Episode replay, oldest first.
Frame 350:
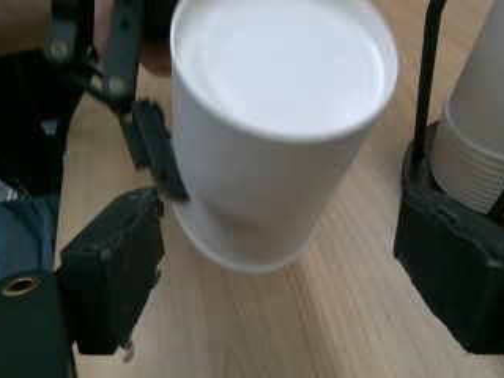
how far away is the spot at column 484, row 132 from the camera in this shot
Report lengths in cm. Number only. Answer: 16.7
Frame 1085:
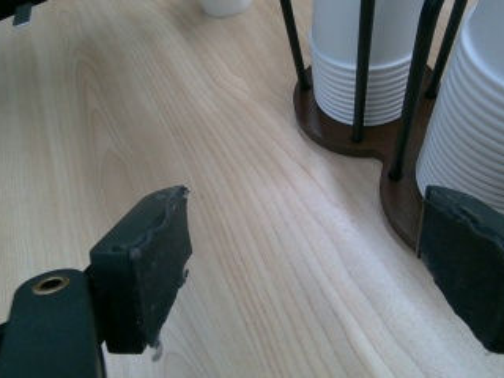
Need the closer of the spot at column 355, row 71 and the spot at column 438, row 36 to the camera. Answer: spot at column 355, row 71
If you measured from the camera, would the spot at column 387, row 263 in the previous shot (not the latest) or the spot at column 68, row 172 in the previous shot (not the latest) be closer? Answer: spot at column 387, row 263 in the previous shot (not the latest)
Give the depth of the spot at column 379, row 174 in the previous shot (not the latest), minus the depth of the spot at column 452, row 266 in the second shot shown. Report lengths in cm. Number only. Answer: 17.1
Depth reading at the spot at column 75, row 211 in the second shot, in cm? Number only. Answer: 26.7
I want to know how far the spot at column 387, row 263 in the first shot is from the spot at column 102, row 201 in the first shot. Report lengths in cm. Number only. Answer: 23.6
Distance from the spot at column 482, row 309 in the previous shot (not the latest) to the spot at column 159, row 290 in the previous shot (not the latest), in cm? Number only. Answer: 21.1
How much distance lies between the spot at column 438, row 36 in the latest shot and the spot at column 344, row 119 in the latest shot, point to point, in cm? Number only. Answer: 13.4
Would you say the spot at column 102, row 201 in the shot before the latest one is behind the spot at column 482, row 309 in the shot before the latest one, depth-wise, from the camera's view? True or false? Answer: True.
